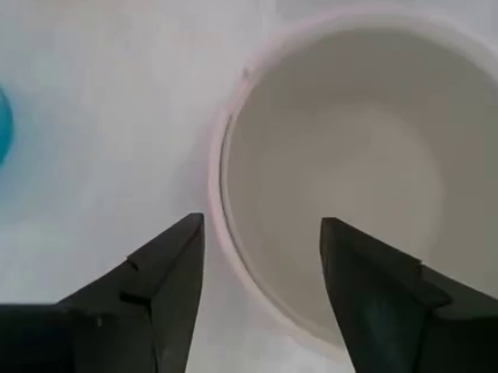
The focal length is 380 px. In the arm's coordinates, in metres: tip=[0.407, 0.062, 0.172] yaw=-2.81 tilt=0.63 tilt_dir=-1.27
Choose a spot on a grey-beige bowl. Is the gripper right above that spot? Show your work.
Grey-beige bowl: pixel (399, 155)
Going straight down, the gripper lands at: (246, 246)
Error right in the picture ≈ 0.111 m
Error up in the picture ≈ 0.065 m
Picture right, in the arm's axes = (cos(yaw), sin(yaw)) = (cos(-2.81), sin(-2.81)) = (-0.946, -0.326)
Picture up, in the arm's axes = (-sin(yaw), cos(yaw)) = (0.326, -0.946)
Move = error right · picture right + error up · picture up = 0.111 · (-0.946, -0.326) + 0.065 · (0.326, -0.946) = (-0.084, -0.098) m
New position = tip + move = (0.407, 0.062) + (-0.084, -0.098) = (0.323, -0.036) m
Length of the move = √((-0.084)² + (-0.098)²) = 0.129 m
Lined up (within 0.02 m)? 0.129 ≥ 0.02, so no
